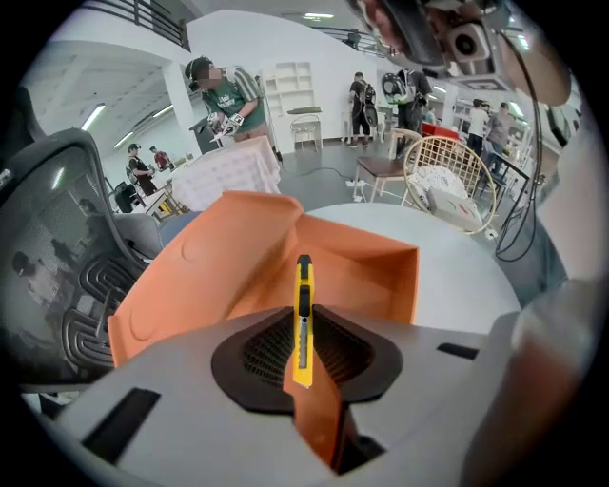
(1) Find the depth of the point at column 363, row 152. [inches]
Solution: about 93.4 in
(2) Find the depth of the point at column 222, row 160. [inches]
Solution: about 27.4 in
(3) Find the depth of the point at column 379, row 179. [inches]
Solution: about 34.8 in
(4) Find the depth of the point at column 374, row 159. [inches]
Solution: about 41.1 in
